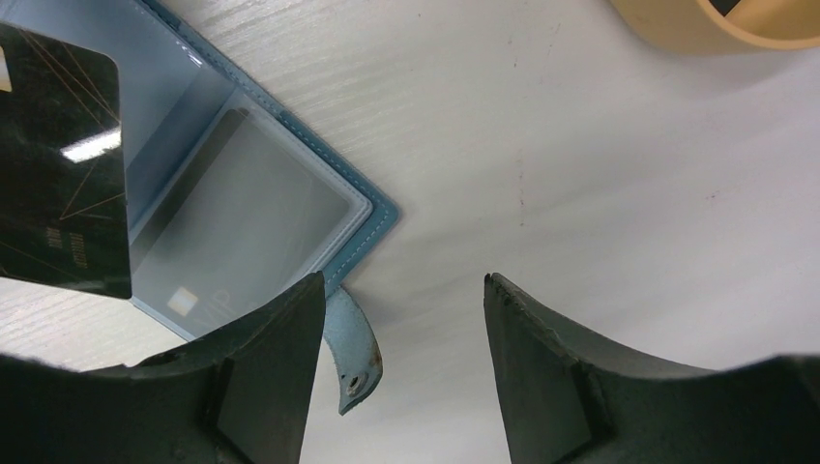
Input: Are the gripper fingertips closer than 8 centimetres to the black VIP credit card seen at column 64, row 229?
Output: no
